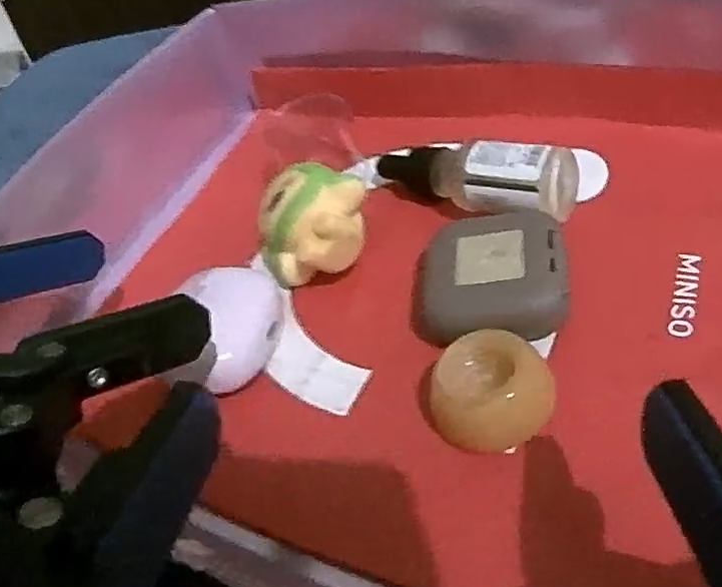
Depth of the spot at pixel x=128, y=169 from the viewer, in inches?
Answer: The camera is separated from the spot at pixel x=128, y=169 by 11.1 inches.
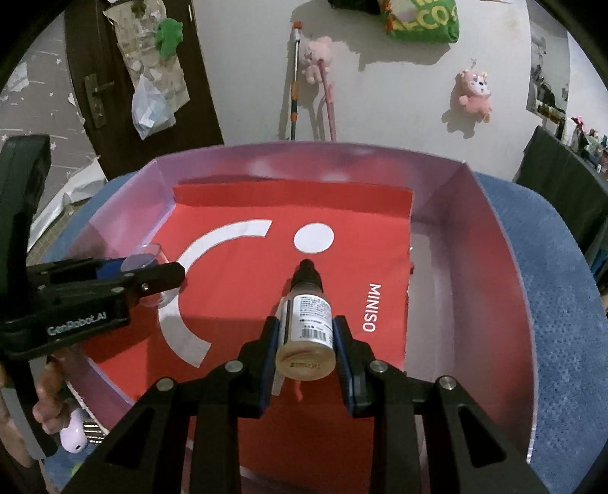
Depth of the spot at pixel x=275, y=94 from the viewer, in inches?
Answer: The camera is separated from the spot at pixel x=275, y=94 by 39.8 inches.
